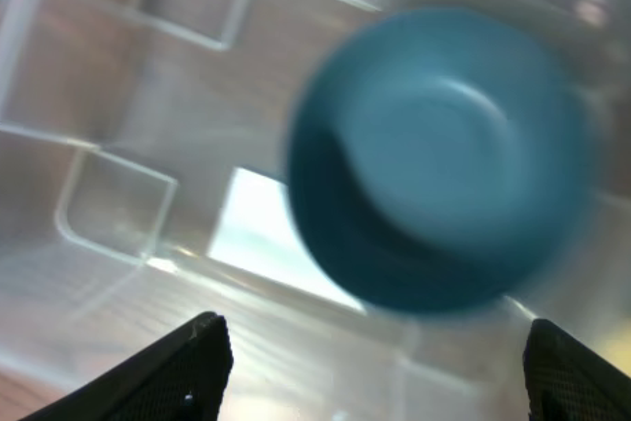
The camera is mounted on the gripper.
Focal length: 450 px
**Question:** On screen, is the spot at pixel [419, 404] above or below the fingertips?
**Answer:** below

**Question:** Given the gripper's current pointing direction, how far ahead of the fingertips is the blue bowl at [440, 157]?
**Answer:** ~0.210 meters

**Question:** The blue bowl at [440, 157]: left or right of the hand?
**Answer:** right

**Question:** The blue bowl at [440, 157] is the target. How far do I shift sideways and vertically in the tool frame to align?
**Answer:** 0.045 meters right and 0.034 meters down

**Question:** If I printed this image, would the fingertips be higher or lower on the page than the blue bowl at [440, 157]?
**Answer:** lower

